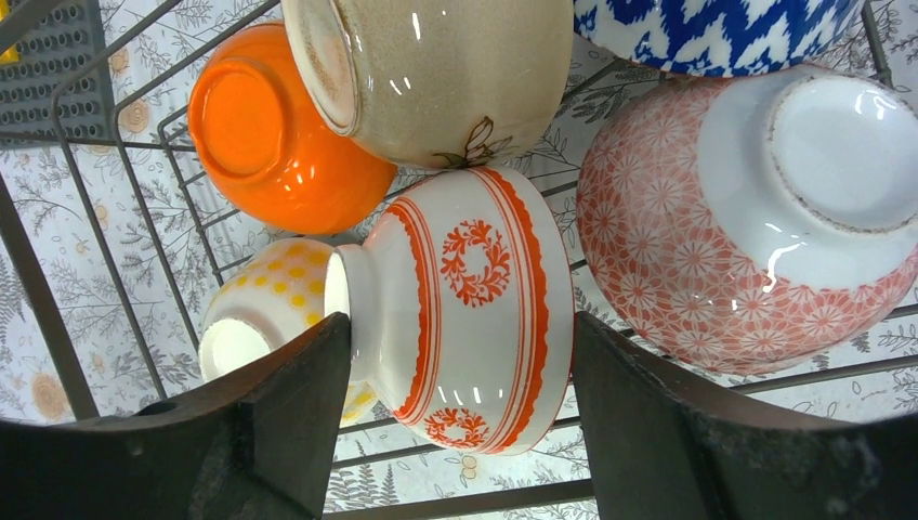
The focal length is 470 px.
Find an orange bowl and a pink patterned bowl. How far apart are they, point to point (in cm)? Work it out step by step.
Orange bowl: at (288, 170), depth ~ 21.8 cm
Pink patterned bowl: at (747, 200), depth ~ 12.8 cm
Difference across the image ~ 16.2 cm
Depth difference = 21.8 - 12.8 = 9.0 cm
Distance = sqrt(difference across the image**2 + depth difference**2) = sqrt(16.2**2 + 9.0**2) = 18.5 cm
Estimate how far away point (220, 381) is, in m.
0.09
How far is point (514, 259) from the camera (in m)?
0.14
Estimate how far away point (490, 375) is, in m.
0.14
